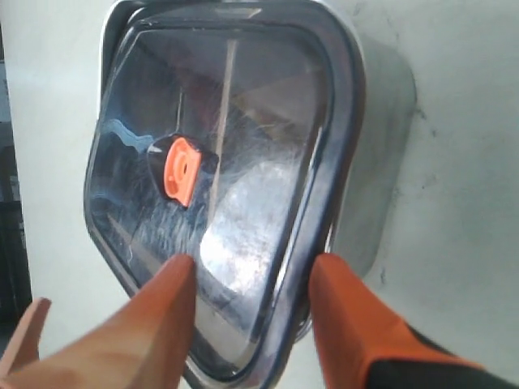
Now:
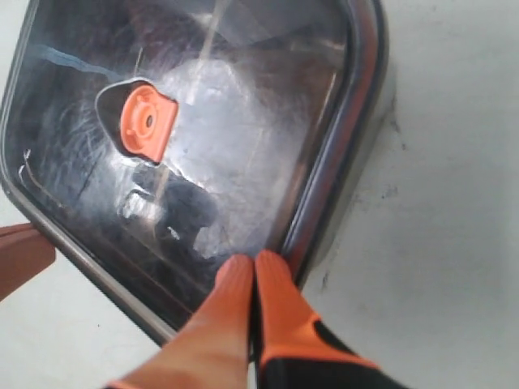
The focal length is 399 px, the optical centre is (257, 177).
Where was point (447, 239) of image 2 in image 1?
[495, 221]
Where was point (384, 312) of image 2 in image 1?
[446, 301]
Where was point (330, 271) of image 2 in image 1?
[387, 267]
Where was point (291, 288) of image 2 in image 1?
on the gripper
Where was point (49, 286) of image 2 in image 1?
hidden
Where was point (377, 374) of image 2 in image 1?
on the gripper
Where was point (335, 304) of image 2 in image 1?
[397, 298]
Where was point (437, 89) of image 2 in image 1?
[456, 70]
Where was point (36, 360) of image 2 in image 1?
hidden
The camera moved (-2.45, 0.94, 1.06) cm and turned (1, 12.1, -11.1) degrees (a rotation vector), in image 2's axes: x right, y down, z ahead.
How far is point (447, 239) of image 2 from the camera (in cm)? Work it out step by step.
In image 1: (495, 221)
Lens distortion: small
Corrected for the turn = (495, 221) rotated by (-1, -12.1, 11.1) degrees = (381, 257)
Parallax in x = 381 - 447 = -66 px
Pixels from centre = 381 - 257 = 124 px
Depth = (focal length * move right - pixels from centre * move ahead) / parallax = (399 * (-2.45) - 124 * 1.06) / (-66) = (-977.55 - 131.44) / (-66) = -1108.99 / (-66) = 16.8 cm
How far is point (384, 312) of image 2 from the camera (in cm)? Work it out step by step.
In image 1: (446, 301)
Lens distortion: small
Corrected for the turn = (446, 301) rotated by (-1, -12.1, 11.1) degrees = (327, 324)
Parallax in x = 327 - 384 = -57 px
Pixels from centre = 327 - 257 = 70 px
Depth = (focal length * move right - pixels from centre * move ahead) / parallax = (399 * (-2.45) - 70 * 1.06) / (-57) = (-977.55 - 74.2) / (-57) = -1051.75 / (-57) = 18.5 cm
